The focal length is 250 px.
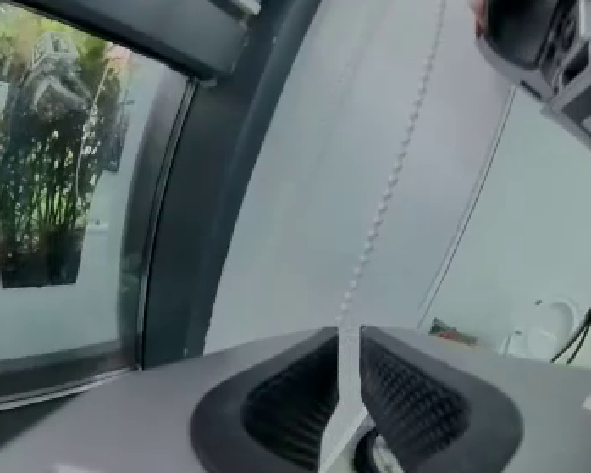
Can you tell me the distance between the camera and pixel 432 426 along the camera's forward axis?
63 mm

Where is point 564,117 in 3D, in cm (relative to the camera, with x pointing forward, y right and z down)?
(8.4, 14.9, -6.5)

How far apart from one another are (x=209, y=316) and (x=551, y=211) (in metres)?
1.769

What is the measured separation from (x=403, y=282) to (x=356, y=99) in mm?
177

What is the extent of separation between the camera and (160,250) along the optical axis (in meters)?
0.385

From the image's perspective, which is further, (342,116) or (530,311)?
(530,311)

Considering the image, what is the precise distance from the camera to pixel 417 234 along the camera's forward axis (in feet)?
0.641

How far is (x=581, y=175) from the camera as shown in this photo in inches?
35.48

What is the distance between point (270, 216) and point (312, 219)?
5.8cm

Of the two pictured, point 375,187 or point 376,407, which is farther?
point 375,187

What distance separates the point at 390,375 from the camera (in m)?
0.085

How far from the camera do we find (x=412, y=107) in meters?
0.184

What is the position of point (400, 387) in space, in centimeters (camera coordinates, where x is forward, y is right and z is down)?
(7.9, 3.4, 5.4)

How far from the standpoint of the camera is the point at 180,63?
260 millimetres

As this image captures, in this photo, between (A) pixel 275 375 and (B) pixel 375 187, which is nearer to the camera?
(A) pixel 275 375

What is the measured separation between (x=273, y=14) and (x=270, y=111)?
0.370 feet

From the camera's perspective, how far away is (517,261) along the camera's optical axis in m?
1.188

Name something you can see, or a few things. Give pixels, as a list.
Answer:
- chain (398, 163)
